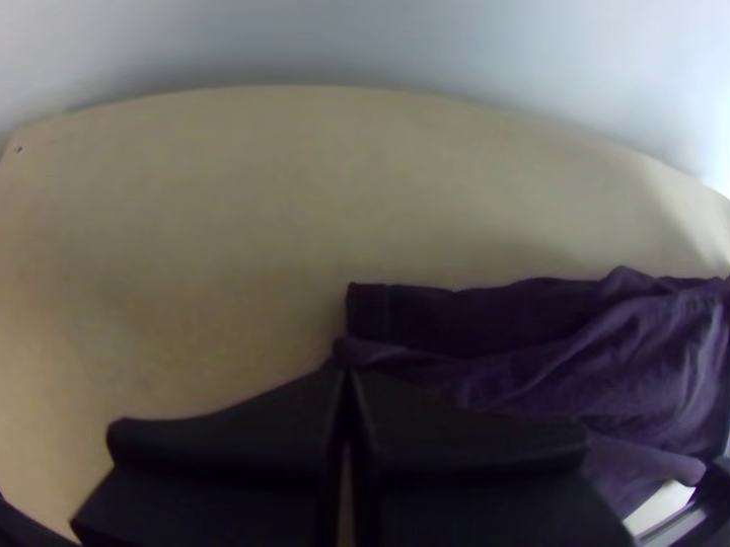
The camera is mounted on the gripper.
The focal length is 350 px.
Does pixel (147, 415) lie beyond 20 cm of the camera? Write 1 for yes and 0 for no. 0
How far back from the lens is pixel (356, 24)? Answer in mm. About 258 mm
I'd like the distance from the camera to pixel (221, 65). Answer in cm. About 27.5 cm
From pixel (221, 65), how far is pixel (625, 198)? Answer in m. About 0.393 m
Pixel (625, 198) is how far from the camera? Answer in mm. About 241 mm
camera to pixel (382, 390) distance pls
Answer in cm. About 7.3 cm
